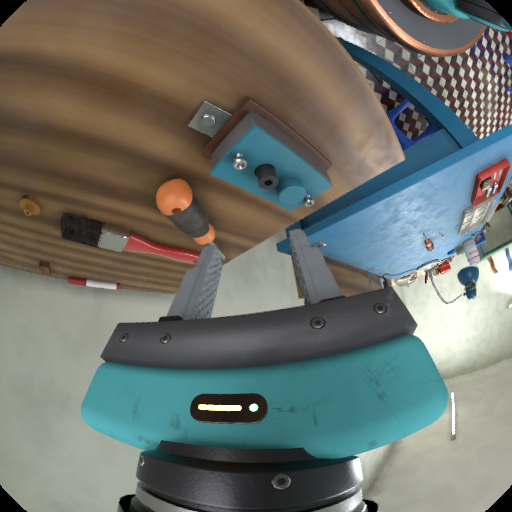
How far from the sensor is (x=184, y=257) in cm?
29.7

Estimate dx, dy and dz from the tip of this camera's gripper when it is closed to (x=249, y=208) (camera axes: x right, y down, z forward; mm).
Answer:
(-6, -48, 77)

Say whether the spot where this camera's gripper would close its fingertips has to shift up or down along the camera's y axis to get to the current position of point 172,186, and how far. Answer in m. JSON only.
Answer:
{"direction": "up", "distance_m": 0.053}

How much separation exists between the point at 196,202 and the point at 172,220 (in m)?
0.028

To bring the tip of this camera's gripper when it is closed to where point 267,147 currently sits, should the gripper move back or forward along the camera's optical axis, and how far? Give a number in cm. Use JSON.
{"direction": "back", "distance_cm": 3.4}

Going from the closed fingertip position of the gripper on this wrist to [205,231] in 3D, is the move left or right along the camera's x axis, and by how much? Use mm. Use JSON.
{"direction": "left", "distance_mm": 54}

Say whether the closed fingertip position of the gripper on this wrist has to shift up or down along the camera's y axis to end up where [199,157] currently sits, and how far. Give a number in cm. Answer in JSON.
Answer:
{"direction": "up", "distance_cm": 7.5}

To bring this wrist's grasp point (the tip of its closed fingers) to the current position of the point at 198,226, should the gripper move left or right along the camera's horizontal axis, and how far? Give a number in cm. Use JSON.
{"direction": "left", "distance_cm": 5.6}

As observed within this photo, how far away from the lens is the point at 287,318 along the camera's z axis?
0.202 ft

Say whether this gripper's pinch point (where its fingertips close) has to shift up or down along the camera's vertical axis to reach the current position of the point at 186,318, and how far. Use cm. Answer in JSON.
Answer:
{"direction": "down", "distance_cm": 3.4}

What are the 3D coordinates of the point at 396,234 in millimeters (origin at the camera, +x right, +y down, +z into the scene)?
(392, -60, 484)

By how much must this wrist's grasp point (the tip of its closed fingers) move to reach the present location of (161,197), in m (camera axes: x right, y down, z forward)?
(-0.078, -0.044, 0.004)

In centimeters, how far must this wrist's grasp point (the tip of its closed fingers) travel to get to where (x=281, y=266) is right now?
81.3

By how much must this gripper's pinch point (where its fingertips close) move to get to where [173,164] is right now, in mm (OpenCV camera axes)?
(-68, -72, 1)

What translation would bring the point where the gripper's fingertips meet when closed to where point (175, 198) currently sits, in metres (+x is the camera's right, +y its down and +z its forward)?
(-0.064, -0.041, 0.003)

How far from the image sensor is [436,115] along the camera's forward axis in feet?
0.801

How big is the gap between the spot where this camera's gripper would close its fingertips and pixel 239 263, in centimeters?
63.9

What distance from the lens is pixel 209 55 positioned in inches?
3.00

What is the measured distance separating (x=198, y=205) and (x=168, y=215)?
0.031 metres

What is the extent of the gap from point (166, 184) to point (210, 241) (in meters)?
0.099
